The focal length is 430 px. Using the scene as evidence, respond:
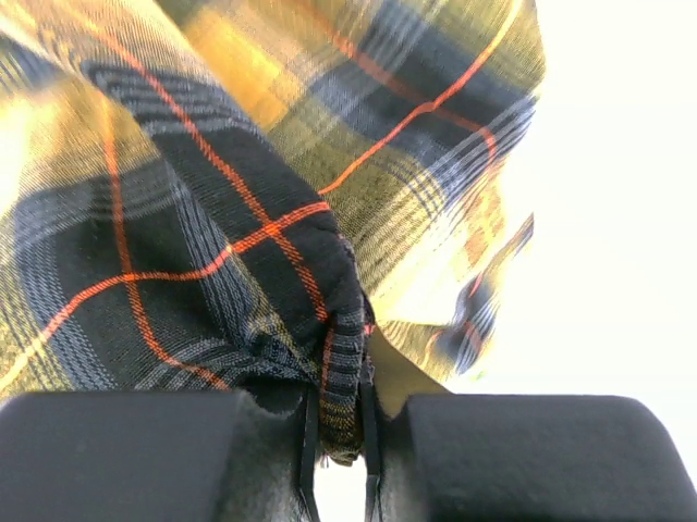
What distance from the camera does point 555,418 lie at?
0.110 feet

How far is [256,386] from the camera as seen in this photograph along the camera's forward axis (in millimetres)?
82

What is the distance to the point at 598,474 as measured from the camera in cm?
3.1

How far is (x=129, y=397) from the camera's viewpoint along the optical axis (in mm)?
36

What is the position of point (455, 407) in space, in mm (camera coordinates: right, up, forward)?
(10, -14, 42)

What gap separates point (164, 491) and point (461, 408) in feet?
0.087

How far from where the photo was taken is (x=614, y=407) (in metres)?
0.034

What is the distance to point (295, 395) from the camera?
7.8cm

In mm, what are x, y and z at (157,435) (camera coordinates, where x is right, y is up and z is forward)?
(-15, -13, 33)

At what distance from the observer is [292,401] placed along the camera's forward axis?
0.243 feet

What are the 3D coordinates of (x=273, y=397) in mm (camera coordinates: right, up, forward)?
(-13, -23, 74)

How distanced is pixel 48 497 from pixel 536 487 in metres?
0.035

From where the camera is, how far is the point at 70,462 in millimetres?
31

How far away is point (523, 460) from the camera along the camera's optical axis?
0.103 ft

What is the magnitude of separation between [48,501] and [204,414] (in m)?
0.013
